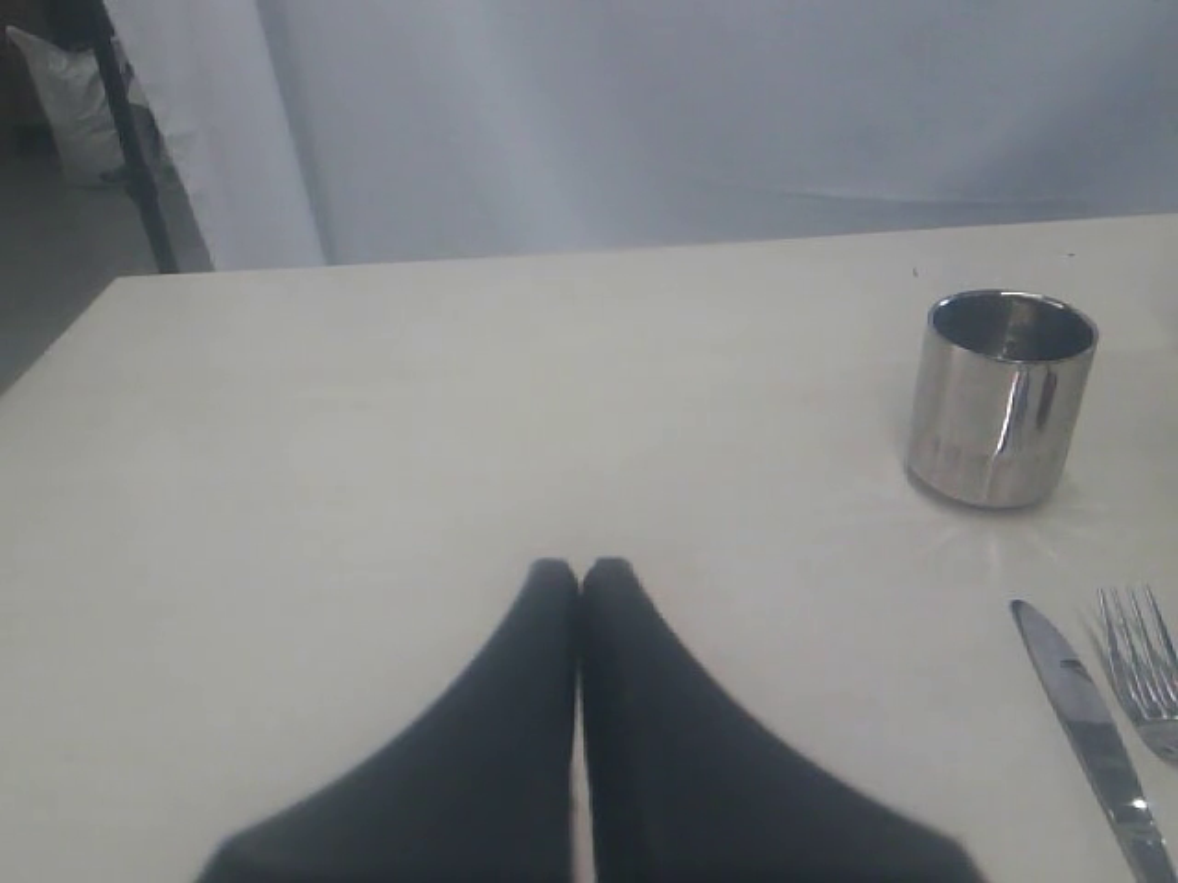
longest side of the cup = 10.1 cm
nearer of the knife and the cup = The knife
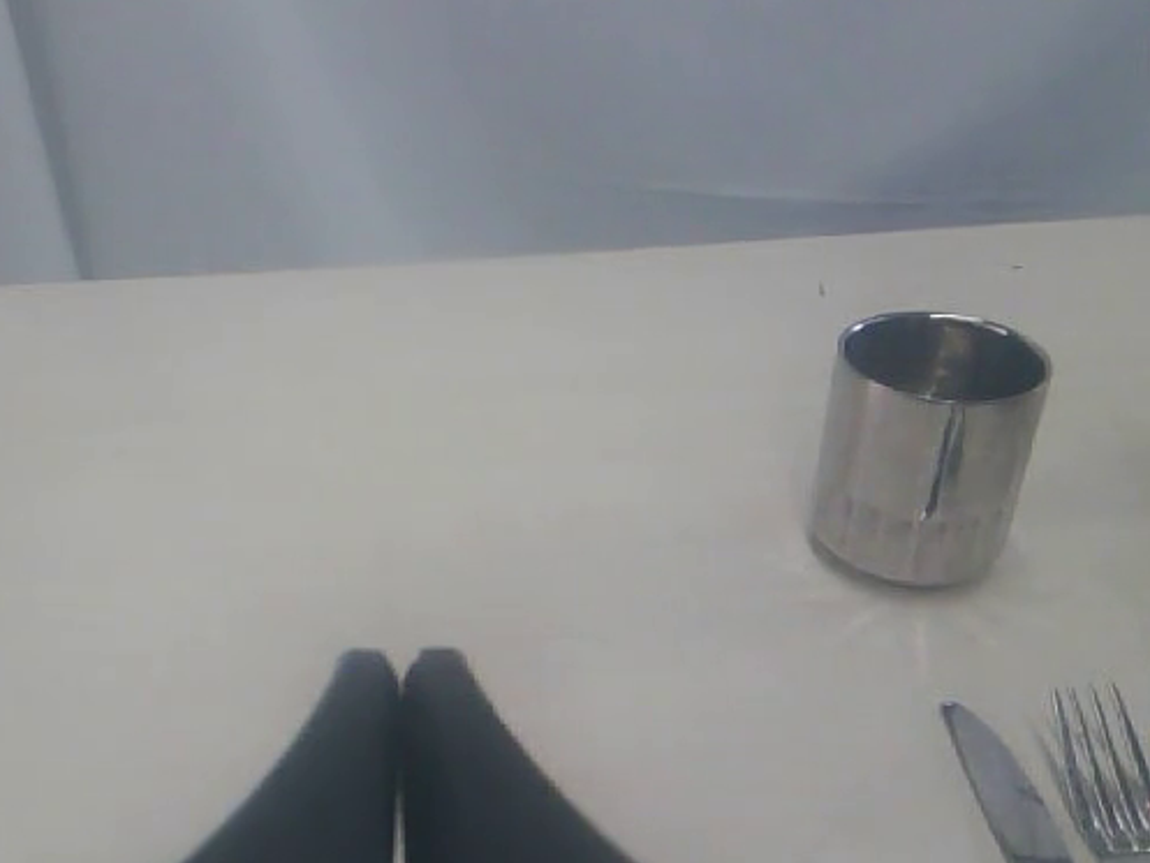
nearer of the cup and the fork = The fork
